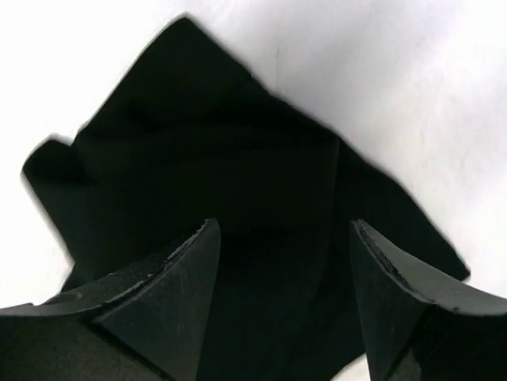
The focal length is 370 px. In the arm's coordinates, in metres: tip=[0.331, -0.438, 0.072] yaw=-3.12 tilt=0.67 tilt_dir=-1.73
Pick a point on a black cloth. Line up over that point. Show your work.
Black cloth: at (190, 143)
Spot straight below the gripper: (279, 206)
Gap right in the image ≈ -0.039 m
Gap up in the image ≈ 0.031 m
Image right, in the arm's axes = (cos(yaw), sin(yaw)) = (cos(-3.12), sin(-3.12)) = (-1.000, -0.022)
Image up, in the arm's axes = (-sin(yaw), cos(yaw)) = (0.022, -1.000)
Move = gap right × image right + gap up × image up = -0.039 × (-1.000, -0.022) + 0.031 × (0.022, -1.000) = (0.040, -0.030) m
New position = tip + move = (0.331, -0.438) + (0.040, -0.030) = (0.371, -0.468) m
Distance to move = √(0.040² + (-0.030)²) = 0.050 m
Lined up to begin with (within 0.02 m)? 0.050 ≥ 0.02, so no
